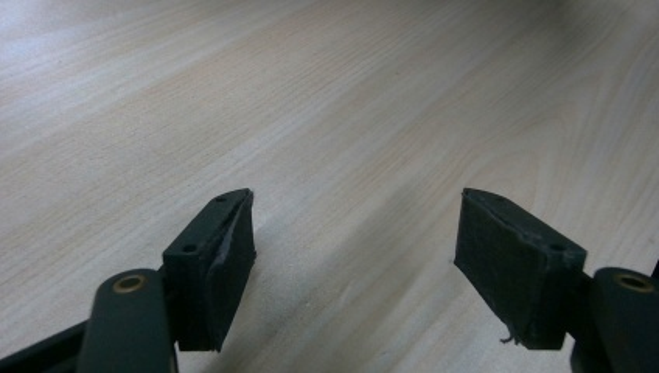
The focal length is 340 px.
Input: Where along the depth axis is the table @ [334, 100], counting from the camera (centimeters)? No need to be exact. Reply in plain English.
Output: Around 14 cm.
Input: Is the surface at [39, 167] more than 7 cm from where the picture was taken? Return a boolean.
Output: true
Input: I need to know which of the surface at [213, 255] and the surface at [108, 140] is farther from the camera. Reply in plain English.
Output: The surface at [108, 140] lies farther out.
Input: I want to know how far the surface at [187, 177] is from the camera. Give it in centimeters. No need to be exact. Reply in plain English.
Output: Close to 12 cm.
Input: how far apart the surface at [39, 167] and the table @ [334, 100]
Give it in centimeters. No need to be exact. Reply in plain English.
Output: It's about 11 cm.
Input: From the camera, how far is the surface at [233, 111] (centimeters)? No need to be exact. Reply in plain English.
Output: About 14 cm from the camera.
